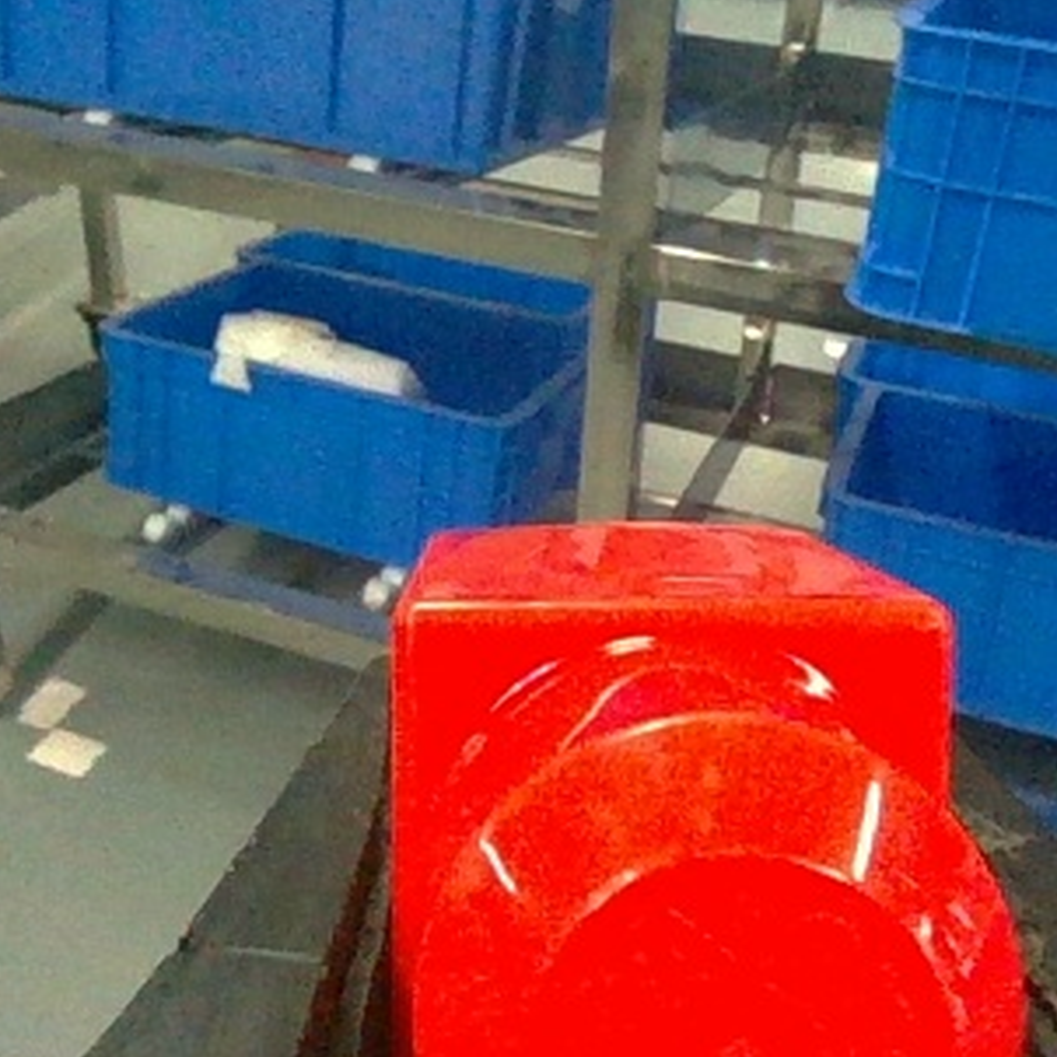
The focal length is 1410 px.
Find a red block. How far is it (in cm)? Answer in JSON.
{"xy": [708, 960], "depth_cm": 6.2}
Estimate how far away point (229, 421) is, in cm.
131.1
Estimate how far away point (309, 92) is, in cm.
104.6
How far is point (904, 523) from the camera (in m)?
1.109
